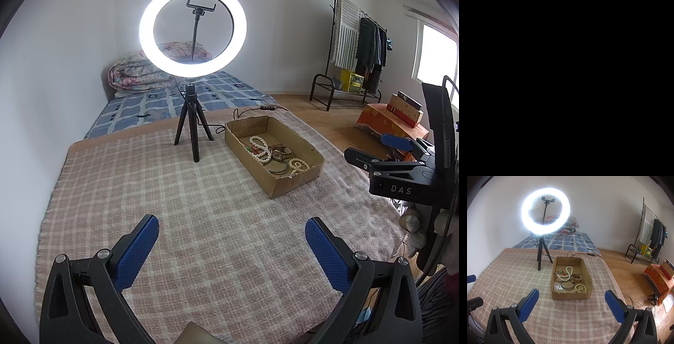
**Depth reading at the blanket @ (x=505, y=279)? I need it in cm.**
It's roughly 34.2cm from the lens.

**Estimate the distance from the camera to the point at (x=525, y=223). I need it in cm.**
Roughly 34.0cm from the viewpoint.

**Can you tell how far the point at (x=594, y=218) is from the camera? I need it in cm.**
It's roughly 143.4cm from the lens.

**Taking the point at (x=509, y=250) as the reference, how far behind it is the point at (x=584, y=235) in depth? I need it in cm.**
It's 84.4cm deeper.

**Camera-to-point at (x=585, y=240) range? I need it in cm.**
Approximately 116.5cm.

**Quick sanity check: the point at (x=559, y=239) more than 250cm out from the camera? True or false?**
false

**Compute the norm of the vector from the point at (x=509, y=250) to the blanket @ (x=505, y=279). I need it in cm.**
I get 42.3cm.

